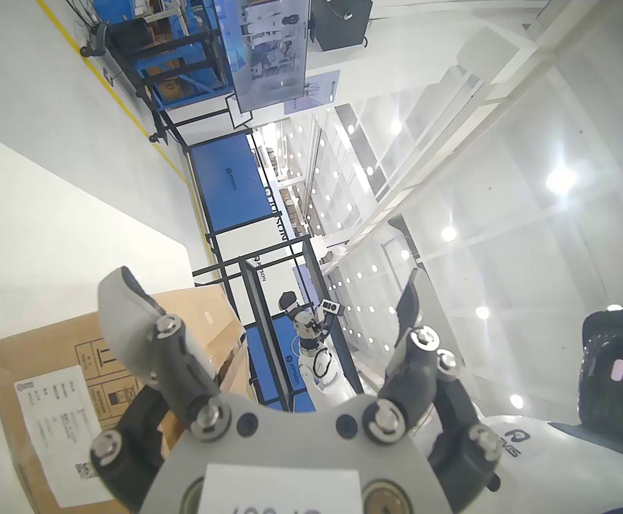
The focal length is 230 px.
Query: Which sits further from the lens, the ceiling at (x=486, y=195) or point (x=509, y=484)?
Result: ceiling at (x=486, y=195)
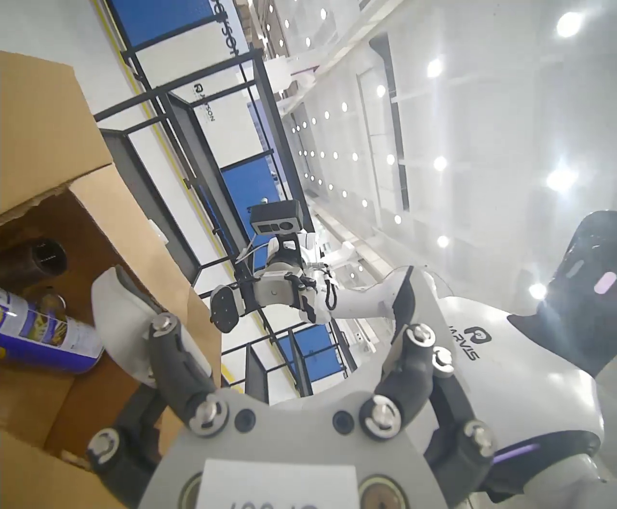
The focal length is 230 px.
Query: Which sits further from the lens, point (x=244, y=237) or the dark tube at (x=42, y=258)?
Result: point (x=244, y=237)
